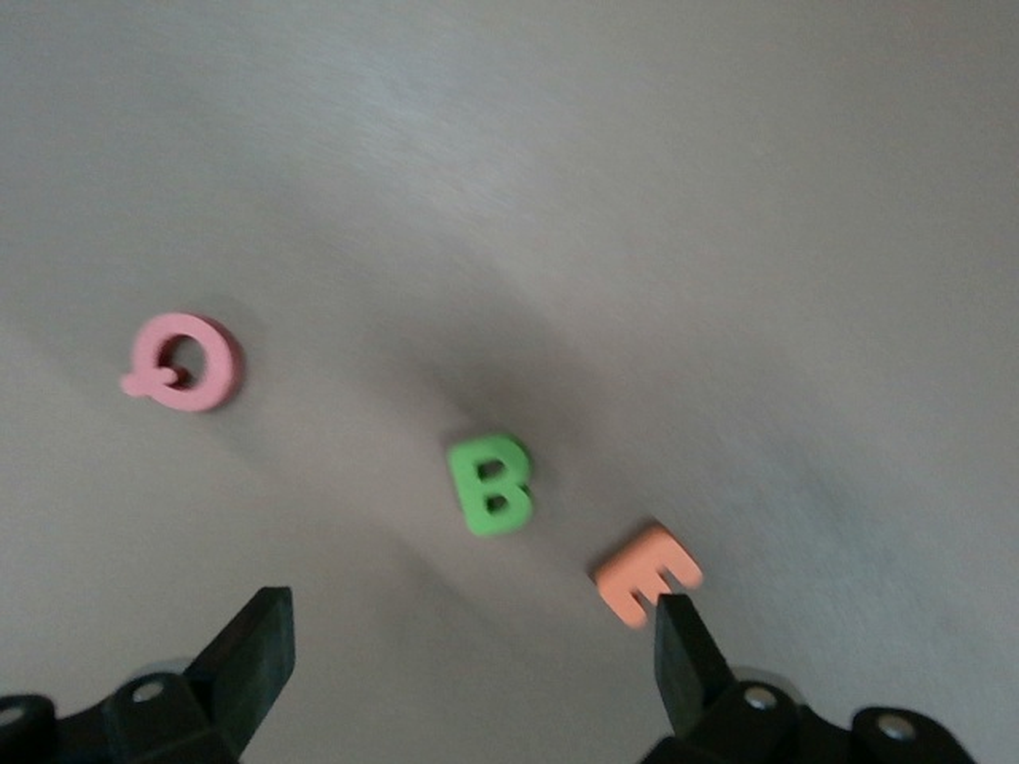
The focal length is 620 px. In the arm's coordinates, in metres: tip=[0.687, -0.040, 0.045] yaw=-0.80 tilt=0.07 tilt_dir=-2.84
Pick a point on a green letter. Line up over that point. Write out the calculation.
Green letter: pixel (489, 468)
Going straight down, the gripper lands at: (489, 549)
Offset right in the image: about 0.002 m
Offset up in the image: about 0.029 m
Image right, in the arm's axes = (cos(yaw), sin(yaw)) = (cos(-0.80), sin(-0.80)) = (0.697, -0.717)
Image up, in the arm's axes = (-sin(yaw), cos(yaw)) = (0.717, 0.697)
Move = offset right * image right + offset up * image up = 0.002 * (0.697, -0.717) + 0.029 * (0.717, 0.697) = (0.022, 0.019) m
Goal = tip + move = (0.687, -0.040) + (0.022, 0.019) = (0.709, -0.021) m
Distance to move = sqrt(0.022^2 + 0.019^2) = 0.029 m
Lined up before the move (within 0.02 m)? 0.029 >= 0.02, so no
